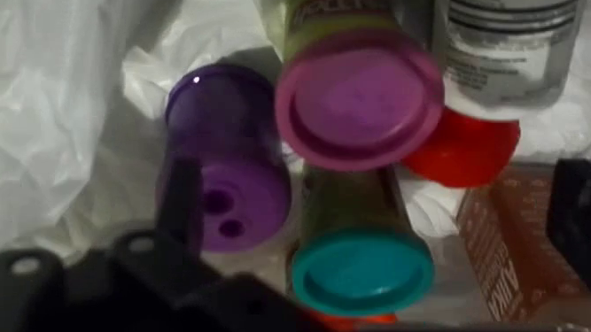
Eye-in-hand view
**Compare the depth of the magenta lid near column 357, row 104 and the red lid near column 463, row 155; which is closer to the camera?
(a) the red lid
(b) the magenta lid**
b

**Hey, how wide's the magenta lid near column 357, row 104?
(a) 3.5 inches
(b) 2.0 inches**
b

